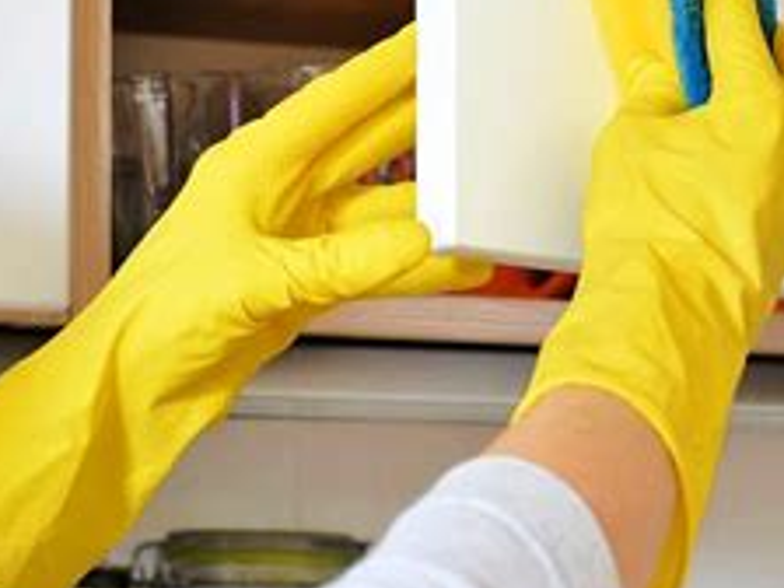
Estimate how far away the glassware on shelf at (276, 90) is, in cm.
118.9
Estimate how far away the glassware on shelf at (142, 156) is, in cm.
114.3
